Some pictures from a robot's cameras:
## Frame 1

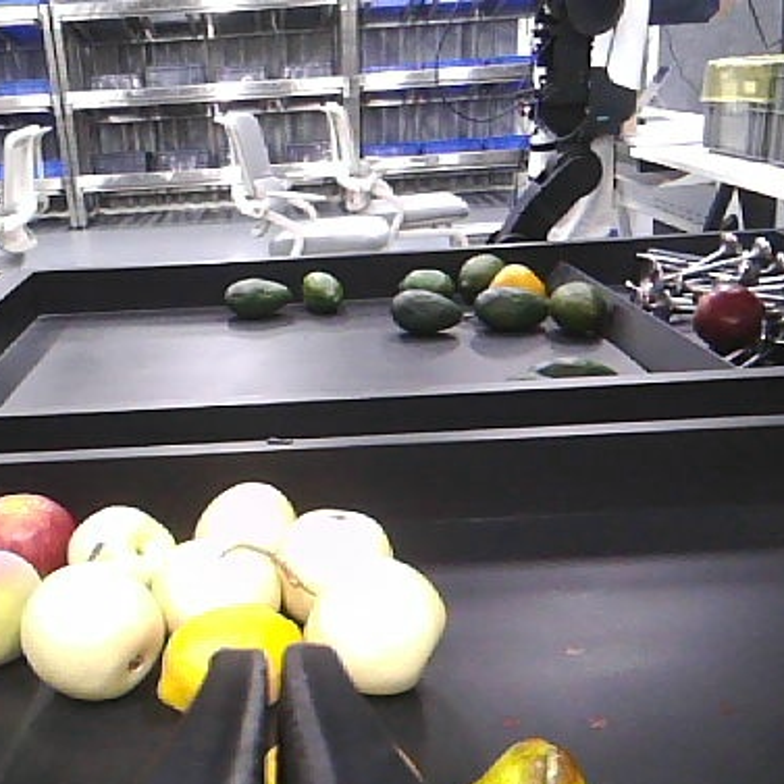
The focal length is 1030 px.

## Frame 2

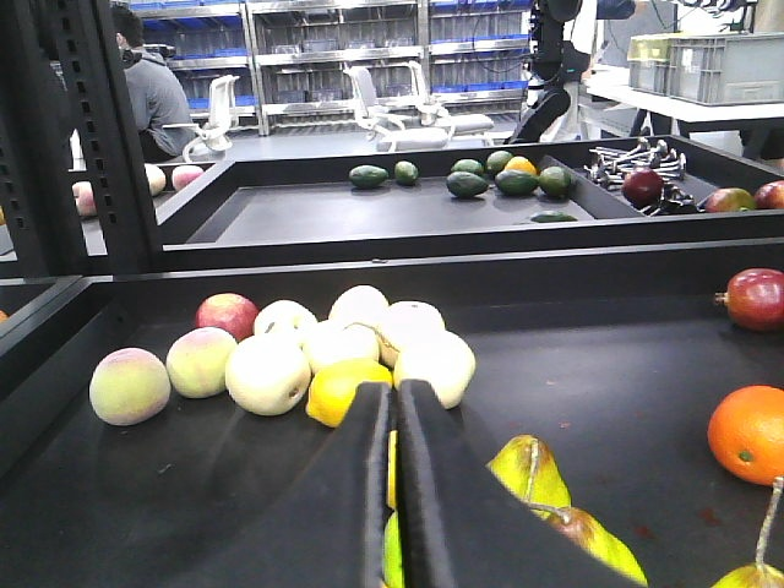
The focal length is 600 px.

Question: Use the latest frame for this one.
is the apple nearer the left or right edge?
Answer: left

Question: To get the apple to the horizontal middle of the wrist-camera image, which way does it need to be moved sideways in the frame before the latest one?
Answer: right

